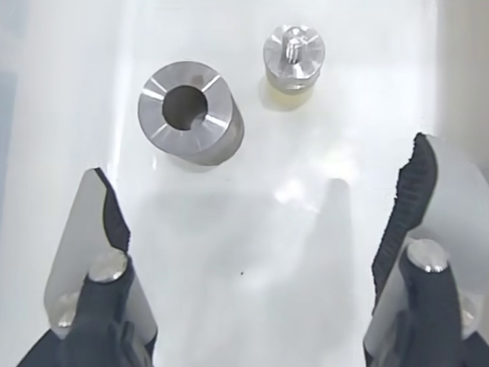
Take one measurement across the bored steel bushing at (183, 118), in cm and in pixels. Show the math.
Physical size ≈ 3.7 cm
Edges: (147, 137), (231, 95)
Size in pixels = √((231 - 147)² + (137 - 95)²) = 94 px
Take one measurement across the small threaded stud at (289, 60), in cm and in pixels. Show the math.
Physical size ≈ 2.4 cm
Edges: (263, 60), (323, 60)
Size in pixels = 323 - 263 = 60 px
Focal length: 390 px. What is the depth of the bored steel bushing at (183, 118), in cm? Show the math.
Depth = focal length · physical size / size in pixels = 390 · 3.7 / 94 = 15.4 cm
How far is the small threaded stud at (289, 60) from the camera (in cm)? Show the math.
Depth = focal length · physical size / size in pixels = 390 · 2.4 / 60 = 15.6 cm
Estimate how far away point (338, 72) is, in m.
0.205
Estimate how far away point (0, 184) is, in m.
0.149
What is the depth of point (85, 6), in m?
0.207
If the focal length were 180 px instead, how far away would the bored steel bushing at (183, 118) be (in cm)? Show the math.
Depth = focal length · physical size / size in pixels = 180 · 3.7 / 94 = 7.1 cm
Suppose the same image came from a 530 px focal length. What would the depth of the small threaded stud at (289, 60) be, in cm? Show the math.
Depth = focal length · physical size / size in pixels = 530 · 2.4 / 60 = 21.2 cm
